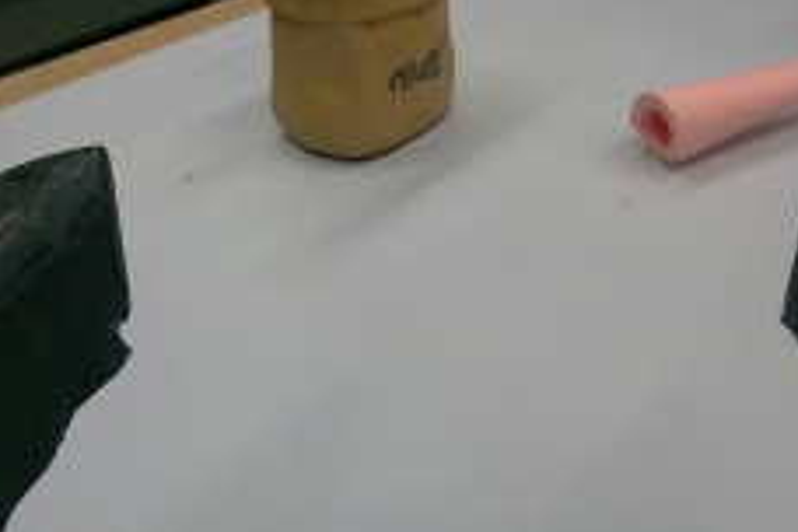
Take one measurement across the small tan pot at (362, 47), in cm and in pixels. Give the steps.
Physical size ≈ 7.4 cm
Edges: (276, 45), (451, 39)
Apparent size = √((451 − 276)² + (45 − 39)²) = 175 px
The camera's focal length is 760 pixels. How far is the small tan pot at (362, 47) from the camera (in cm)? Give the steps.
Distance from the camera = focal length × physical size / apparent size = 760 × 7.4 / 175 = 32.1 cm
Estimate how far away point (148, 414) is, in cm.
21.6
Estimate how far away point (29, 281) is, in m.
0.077
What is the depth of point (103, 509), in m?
0.191
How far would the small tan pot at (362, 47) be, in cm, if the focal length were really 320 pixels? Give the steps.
Distance from the camera = focal length × physical size / apparent size = 320 × 7.4 / 175 = 13.5 cm
